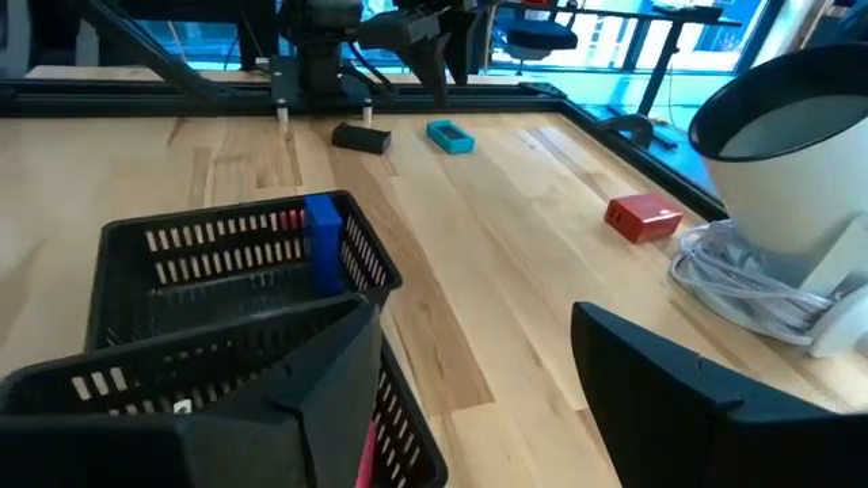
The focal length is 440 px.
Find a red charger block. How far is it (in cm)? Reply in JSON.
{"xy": [643, 216], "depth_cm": 40.6}
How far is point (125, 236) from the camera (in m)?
0.265
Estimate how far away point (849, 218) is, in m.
0.264
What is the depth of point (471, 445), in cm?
23.5
